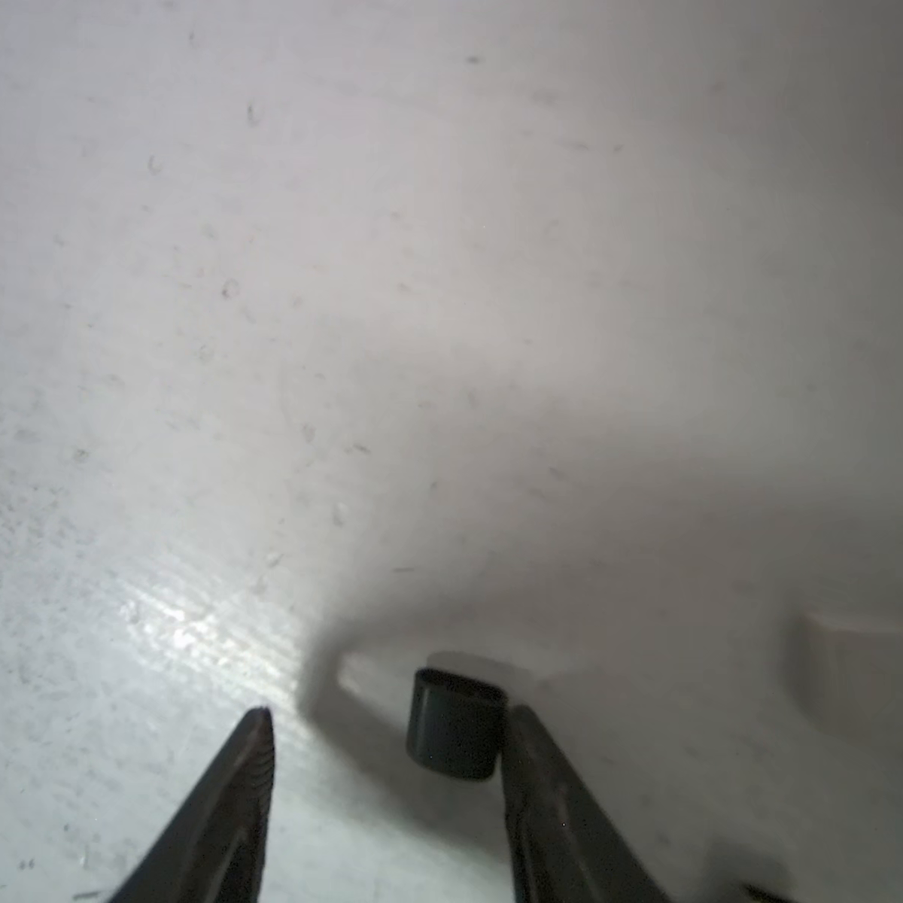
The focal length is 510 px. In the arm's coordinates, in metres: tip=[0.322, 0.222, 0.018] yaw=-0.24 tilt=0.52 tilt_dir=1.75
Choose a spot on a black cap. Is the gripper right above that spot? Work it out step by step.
Black cap: at (457, 706)
Spot straight below the gripper: (396, 717)
Error right in the image ~ 0.013 m
Error up in the image ~ 0.007 m
Image right, in the arm's axes = (cos(yaw), sin(yaw)) = (cos(-0.24), sin(-0.24)) = (0.971, -0.238)
Image up, in the arm's axes = (-sin(yaw), cos(yaw)) = (0.238, 0.971)
Move = error right * image right + error up * image up = 0.013 * (0.971, -0.238) + 0.007 * (0.238, 0.971) = (0.014, 0.004) m
New position = tip + move = (0.322, 0.222) + (0.014, 0.004) = (0.336, 0.226) m
Length of the move = sqrt(0.014**2 + 0.004**2) = 0.015 m
Lined up (within 0.02 m)? 0.015 < 0.02, so yes
